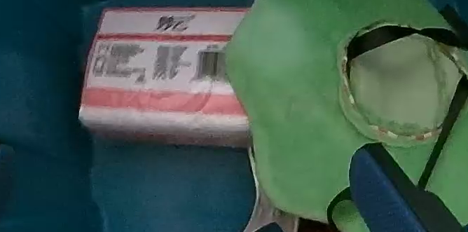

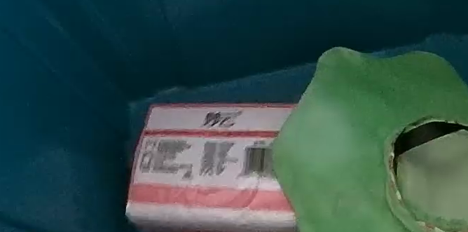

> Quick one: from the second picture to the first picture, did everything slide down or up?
up
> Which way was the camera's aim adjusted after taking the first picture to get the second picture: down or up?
up
